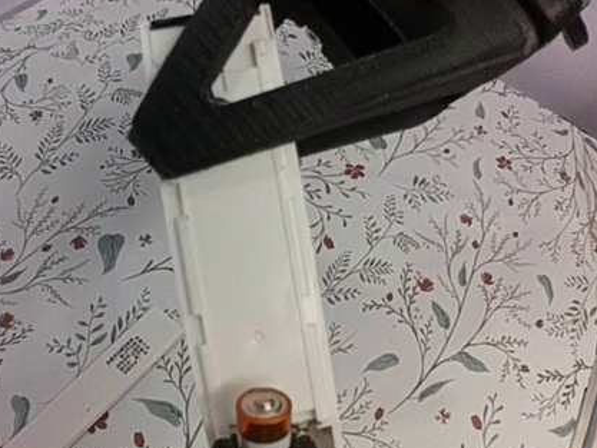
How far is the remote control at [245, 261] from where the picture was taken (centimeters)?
9.7 cm or so.

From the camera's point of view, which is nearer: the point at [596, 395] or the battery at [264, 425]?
The closer one is the battery at [264, 425].

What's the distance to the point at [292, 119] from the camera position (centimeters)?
Approximately 9.1 cm.

